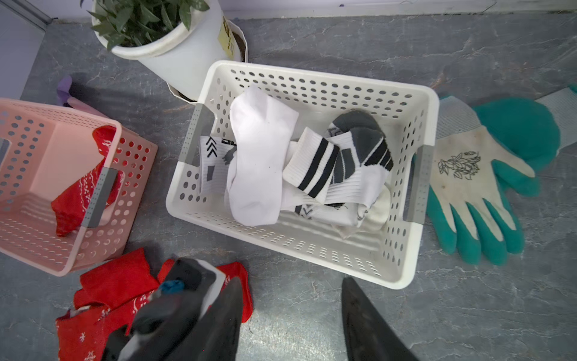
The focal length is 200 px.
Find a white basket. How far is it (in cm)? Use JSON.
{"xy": [377, 258], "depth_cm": 27.0}
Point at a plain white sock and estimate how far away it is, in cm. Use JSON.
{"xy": [263, 121], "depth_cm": 26.9}
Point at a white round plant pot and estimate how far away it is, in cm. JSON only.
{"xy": [181, 55], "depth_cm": 25.6}
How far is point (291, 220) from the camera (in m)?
0.307
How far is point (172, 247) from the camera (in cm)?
33.4
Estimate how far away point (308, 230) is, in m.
0.299
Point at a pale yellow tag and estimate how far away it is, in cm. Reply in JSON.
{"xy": [225, 35], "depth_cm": 30.0}
